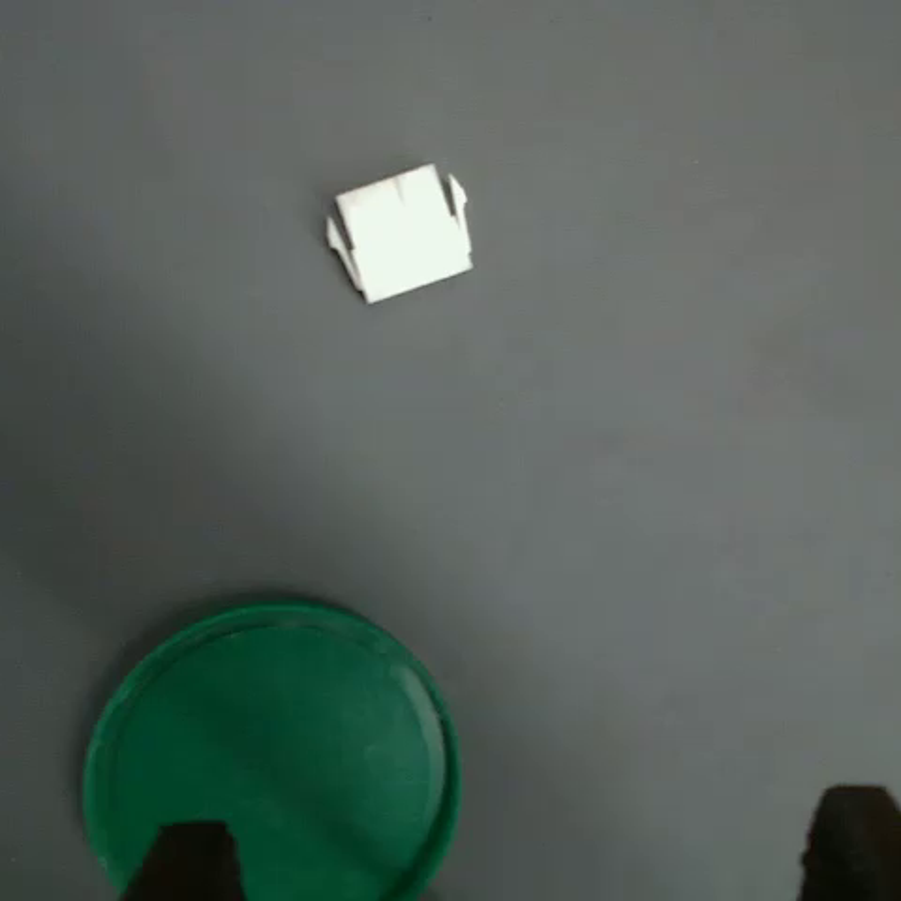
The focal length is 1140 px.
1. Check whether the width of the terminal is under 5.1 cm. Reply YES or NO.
YES
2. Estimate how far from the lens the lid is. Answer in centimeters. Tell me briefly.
The camera is 27.5 cm from the lid.
